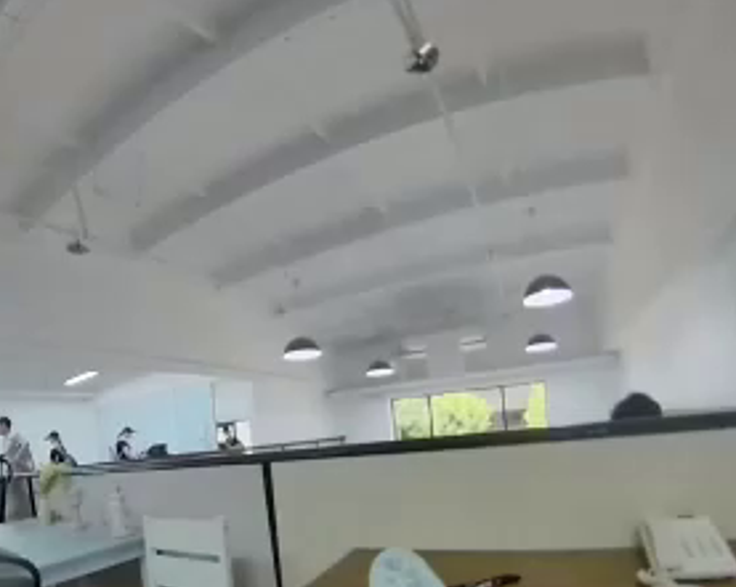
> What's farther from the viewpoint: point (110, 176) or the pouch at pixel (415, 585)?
Point (110, 176) is the more distant one.
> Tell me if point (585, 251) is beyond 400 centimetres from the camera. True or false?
True.
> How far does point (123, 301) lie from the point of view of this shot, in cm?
I'd estimate 442.9 centimetres.
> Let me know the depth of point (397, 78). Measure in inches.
Depth: 133.0 inches.
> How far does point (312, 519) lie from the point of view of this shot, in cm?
I'd estimate 99.3 centimetres.
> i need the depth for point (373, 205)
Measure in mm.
Estimated at 4742 millimetres.
